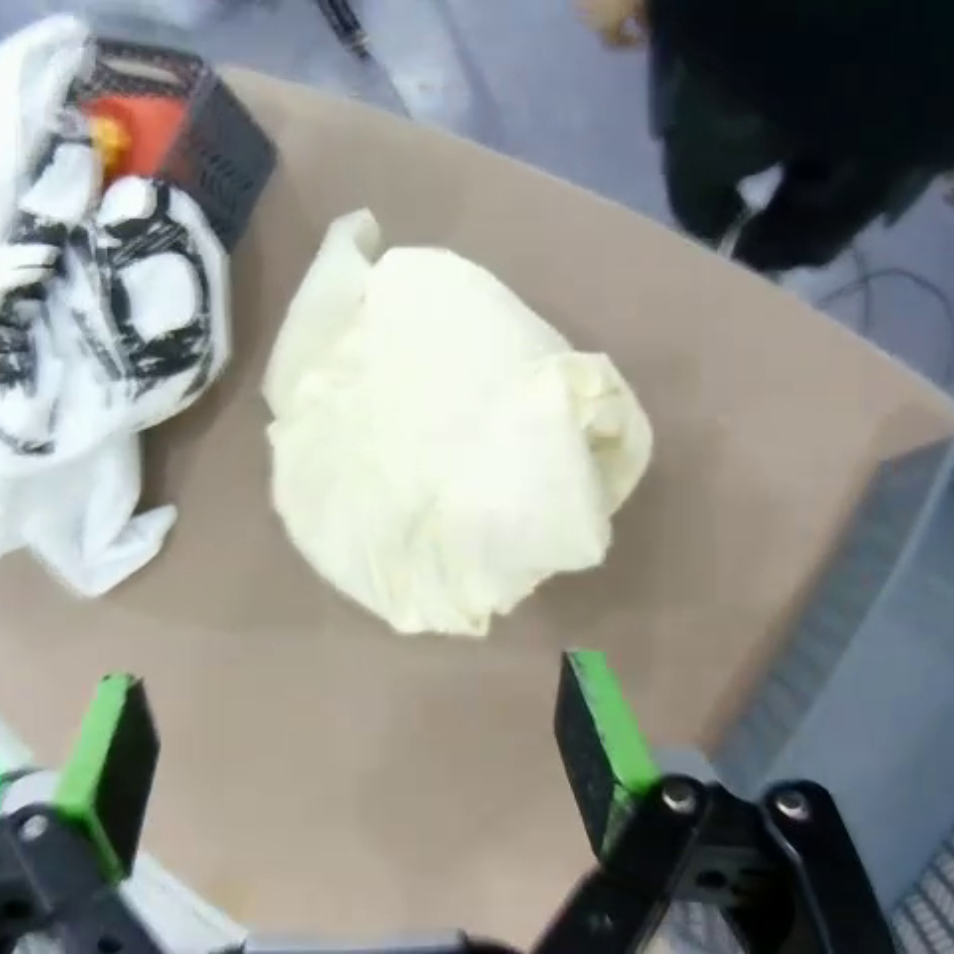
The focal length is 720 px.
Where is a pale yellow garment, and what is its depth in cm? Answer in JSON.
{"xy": [460, 456], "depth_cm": 39.1}
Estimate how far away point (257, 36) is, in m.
1.495
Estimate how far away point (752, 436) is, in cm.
40.1
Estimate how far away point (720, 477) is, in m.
0.407
